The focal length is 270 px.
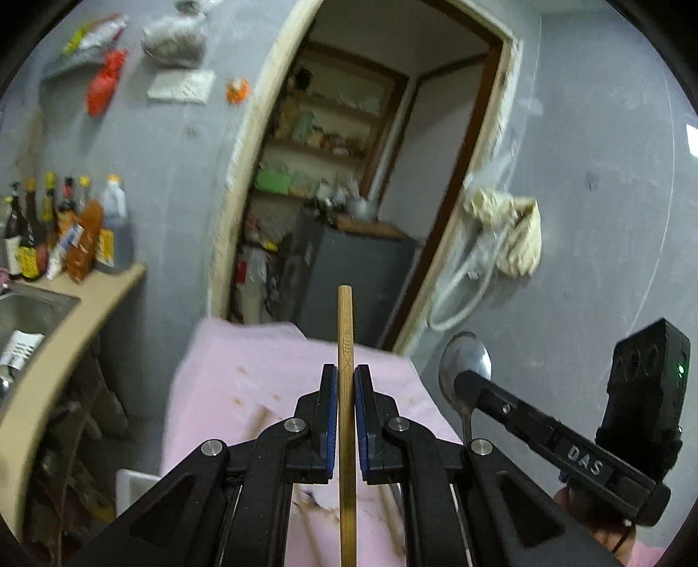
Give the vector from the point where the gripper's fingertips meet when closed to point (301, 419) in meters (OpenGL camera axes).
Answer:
(-0.014, -0.003, 0.050)

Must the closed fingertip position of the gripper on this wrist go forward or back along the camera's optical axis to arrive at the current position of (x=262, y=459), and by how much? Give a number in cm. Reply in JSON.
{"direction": "back", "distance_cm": 6.8}

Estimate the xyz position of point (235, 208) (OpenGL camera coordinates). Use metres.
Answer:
(-0.289, 0.254, -0.640)

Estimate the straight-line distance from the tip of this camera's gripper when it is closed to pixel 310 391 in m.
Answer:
0.338

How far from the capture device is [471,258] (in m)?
0.748

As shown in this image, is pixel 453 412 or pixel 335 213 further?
pixel 335 213

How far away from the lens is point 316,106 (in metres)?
1.578

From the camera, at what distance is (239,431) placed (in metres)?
0.326

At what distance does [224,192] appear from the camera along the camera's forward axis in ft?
1.961

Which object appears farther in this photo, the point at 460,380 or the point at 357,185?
the point at 357,185

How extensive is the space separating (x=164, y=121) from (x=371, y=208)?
1145 millimetres

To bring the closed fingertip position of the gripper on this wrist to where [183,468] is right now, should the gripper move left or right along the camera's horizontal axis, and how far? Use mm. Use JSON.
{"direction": "left", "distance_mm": 43}

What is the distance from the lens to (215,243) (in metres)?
0.655

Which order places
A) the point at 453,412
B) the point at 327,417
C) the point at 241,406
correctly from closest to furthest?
the point at 327,417, the point at 241,406, the point at 453,412

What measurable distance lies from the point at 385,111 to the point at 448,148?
82.0 centimetres

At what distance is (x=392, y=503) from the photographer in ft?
0.960

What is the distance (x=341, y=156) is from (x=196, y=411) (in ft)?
6.415

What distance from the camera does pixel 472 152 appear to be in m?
0.754

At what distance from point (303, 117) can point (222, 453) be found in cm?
205.3

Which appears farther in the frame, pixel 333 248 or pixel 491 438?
pixel 333 248

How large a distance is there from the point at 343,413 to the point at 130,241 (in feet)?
2.431

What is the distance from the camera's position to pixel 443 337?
3.329 ft

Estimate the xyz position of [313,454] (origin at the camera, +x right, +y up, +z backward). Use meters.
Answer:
(-0.009, -0.045, -0.071)

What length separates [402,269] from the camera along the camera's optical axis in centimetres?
130.3

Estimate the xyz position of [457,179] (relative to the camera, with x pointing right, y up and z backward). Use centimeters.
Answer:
(40.1, 44.5, -82.4)

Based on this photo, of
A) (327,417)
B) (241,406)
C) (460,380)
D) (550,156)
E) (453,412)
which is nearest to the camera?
(327,417)

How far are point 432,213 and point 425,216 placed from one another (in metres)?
0.058
